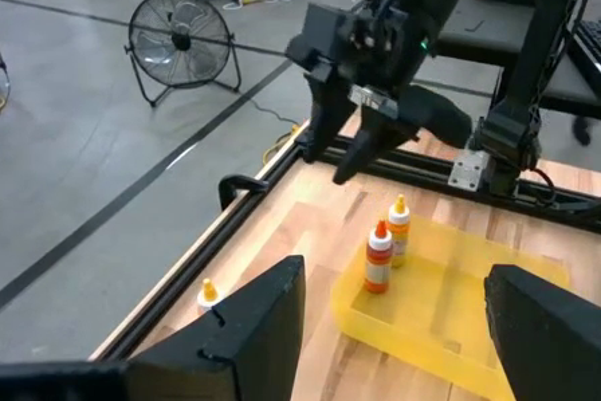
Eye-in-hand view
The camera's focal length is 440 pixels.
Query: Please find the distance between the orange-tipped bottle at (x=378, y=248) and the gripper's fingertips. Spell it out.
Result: Four hundred twenty-five millimetres.
